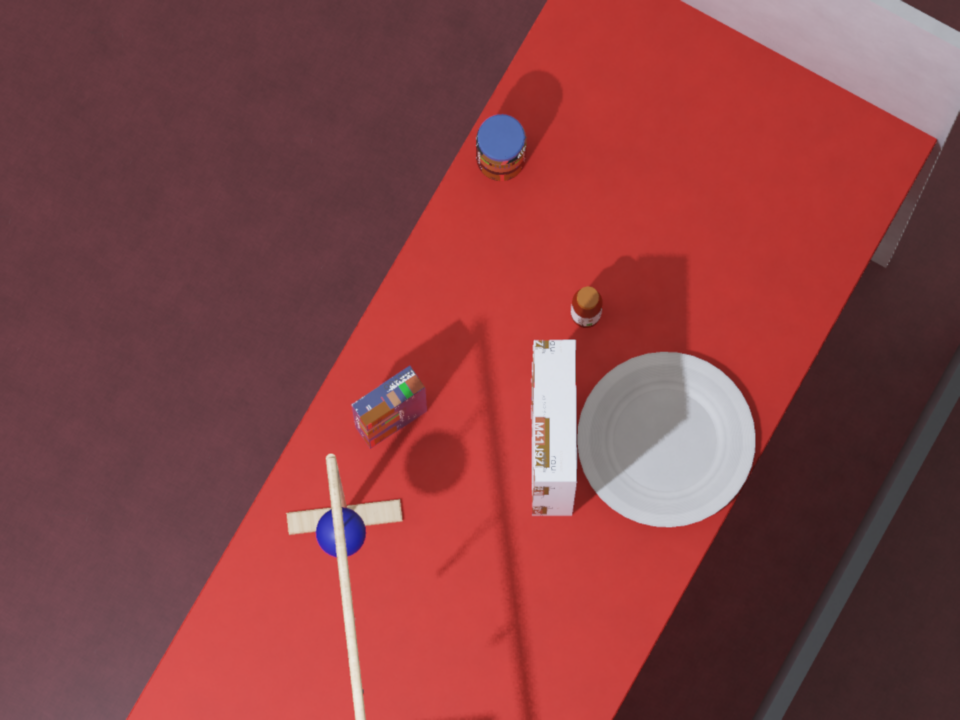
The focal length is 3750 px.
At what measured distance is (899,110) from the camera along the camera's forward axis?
536.2cm

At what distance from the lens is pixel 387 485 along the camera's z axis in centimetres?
528.9

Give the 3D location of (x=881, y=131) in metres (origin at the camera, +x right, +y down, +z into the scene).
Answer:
(0.577, -0.328, 5.392)

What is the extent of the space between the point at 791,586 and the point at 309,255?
957 mm

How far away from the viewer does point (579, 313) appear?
5260 millimetres

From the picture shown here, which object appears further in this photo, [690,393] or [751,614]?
[751,614]

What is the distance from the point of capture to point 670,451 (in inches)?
208.44

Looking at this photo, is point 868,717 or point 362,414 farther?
point 868,717

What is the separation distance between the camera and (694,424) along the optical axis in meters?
5.30

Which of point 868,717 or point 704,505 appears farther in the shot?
point 868,717

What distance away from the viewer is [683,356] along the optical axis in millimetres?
5309

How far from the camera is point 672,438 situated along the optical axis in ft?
17.38

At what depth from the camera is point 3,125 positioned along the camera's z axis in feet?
20.42

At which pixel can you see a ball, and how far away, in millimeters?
[350, 530], 4911 millimeters

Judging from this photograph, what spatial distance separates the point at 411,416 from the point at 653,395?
345 millimetres

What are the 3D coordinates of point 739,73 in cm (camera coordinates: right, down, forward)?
(37.4, -41.3, 541.0)

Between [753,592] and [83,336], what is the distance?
1.17 m

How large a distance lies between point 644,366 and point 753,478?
0.84 m
